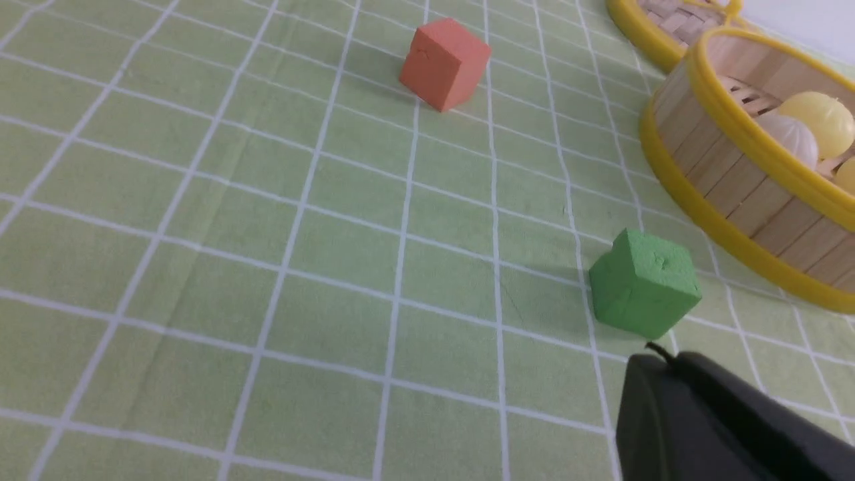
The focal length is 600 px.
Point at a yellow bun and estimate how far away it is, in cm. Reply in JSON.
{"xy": [818, 116], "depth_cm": 41.6}
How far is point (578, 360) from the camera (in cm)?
25.9
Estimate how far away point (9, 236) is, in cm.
20.1
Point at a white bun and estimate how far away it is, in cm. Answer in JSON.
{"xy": [791, 141], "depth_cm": 35.7}
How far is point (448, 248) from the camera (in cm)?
27.6
